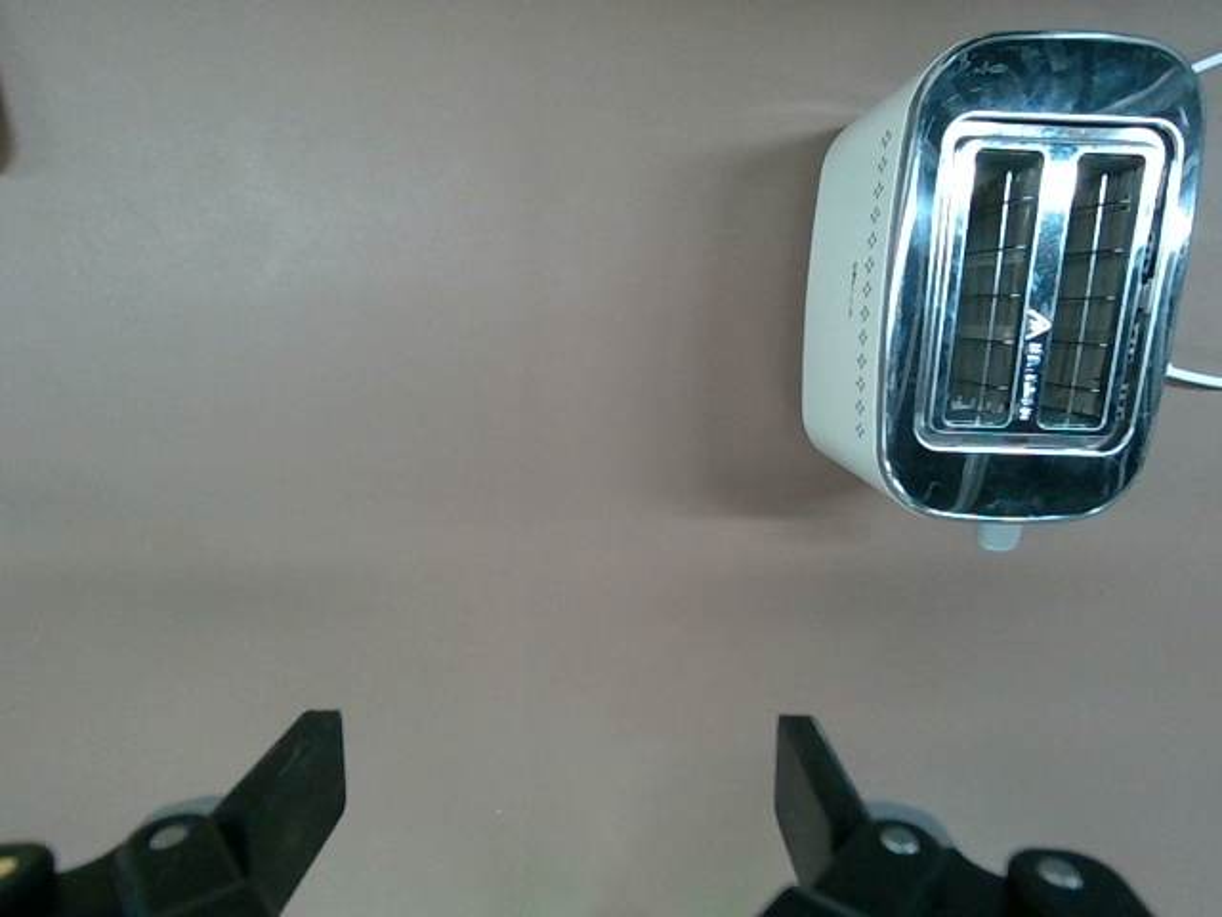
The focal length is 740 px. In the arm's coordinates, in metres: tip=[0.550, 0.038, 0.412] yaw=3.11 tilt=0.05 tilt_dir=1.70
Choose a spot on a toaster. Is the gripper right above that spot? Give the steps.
Toaster: at (999, 243)
Spot straight below the gripper: (591, 448)
Error right in the image ≈ 0.224 m
Error up in the image ≈ 0.132 m
Image right, in the arm's axes = (cos(yaw), sin(yaw)) = (cos(3.11), sin(3.11)) = (-1.000, 0.032)
Image up, in the arm's axes = (-sin(yaw), cos(yaw)) = (-0.032, -1.000)
Move = error right × image right + error up × image up = 0.224 × (-1.000, 0.032) + 0.132 × (-0.032, -1.000) = (-0.228, -0.125) m
New position = tip + move = (0.550, 0.038) + (-0.228, -0.125) = (0.322, -0.087) m
Distance to move = √((-0.228)² + (-0.125)²) = 0.260 m
Lined up (within 0.02 m)? 0.260 ≥ 0.02, so no
